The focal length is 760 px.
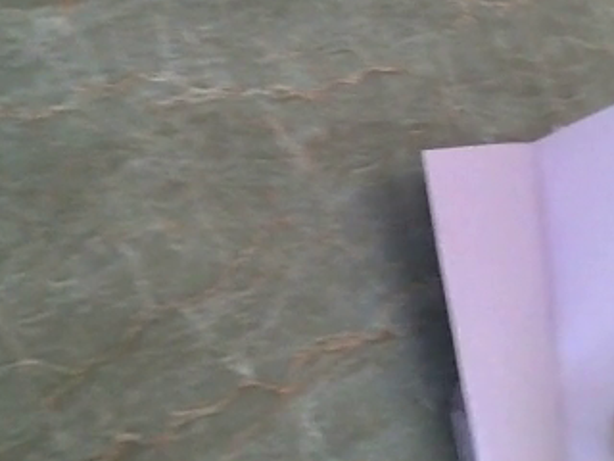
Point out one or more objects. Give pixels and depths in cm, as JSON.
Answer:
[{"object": "plane", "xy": [580, 262], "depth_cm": 18.8}]

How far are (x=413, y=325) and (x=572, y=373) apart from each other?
0.047m

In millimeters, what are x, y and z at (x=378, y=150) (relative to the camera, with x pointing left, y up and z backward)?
(-17, 18, -175)

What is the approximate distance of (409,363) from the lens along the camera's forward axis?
0.167m

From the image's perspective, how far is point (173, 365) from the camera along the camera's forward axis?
136 millimetres

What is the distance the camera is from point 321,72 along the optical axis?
17.0 cm

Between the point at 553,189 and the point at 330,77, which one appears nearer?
the point at 330,77

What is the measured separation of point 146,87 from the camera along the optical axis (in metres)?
0.144

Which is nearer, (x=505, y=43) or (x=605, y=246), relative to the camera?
(x=605, y=246)

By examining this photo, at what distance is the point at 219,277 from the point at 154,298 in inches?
0.55

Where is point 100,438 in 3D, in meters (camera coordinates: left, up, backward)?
(0.034, -0.034, -0.126)

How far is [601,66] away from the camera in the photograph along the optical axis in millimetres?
239

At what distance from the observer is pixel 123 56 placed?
5.62 inches

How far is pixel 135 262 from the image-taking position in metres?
0.136

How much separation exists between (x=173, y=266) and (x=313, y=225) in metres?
0.033

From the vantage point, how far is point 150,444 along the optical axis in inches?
5.14

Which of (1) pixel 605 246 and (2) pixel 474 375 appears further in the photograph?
(1) pixel 605 246

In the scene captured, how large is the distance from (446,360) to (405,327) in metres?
0.014
